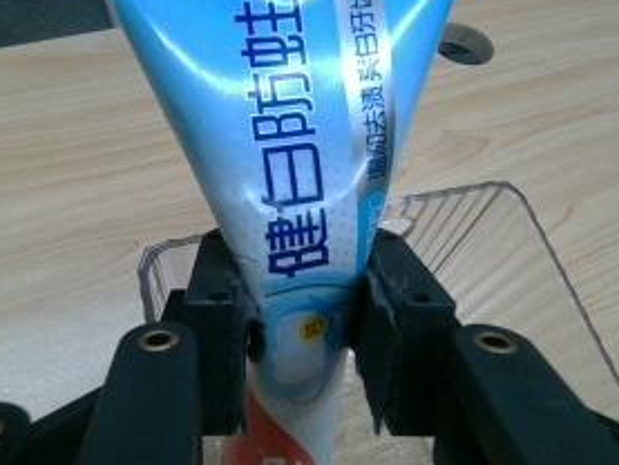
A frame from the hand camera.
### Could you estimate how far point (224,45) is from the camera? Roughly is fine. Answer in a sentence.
Seen from the camera, point (224,45) lies at a depth of 6 cm.

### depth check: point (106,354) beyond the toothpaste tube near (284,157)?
Yes

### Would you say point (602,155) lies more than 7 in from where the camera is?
Yes

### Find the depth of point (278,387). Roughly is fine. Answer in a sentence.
The distance between the lens and point (278,387) is 9 cm.

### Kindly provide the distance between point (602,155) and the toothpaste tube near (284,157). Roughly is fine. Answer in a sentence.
Taking depth into account, point (602,155) and the toothpaste tube near (284,157) are 33 cm apart.

